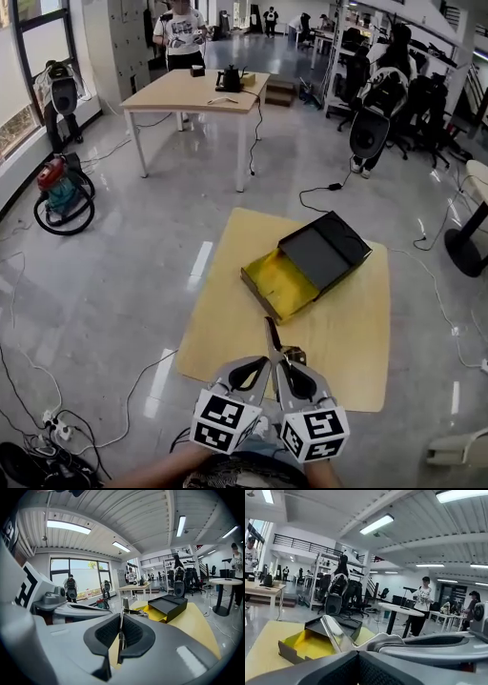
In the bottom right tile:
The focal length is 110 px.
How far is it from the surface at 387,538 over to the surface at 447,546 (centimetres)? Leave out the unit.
686
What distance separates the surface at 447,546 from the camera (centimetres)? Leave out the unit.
1061
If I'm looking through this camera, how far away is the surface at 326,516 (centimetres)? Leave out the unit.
954
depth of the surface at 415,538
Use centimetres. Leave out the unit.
1134
